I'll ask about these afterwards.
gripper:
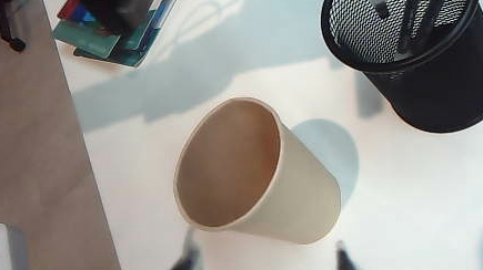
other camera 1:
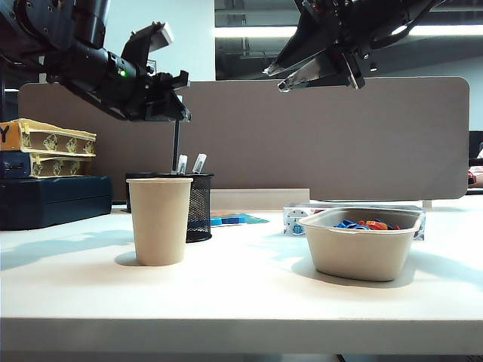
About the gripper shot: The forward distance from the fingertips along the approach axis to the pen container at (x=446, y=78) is 16.9 cm.
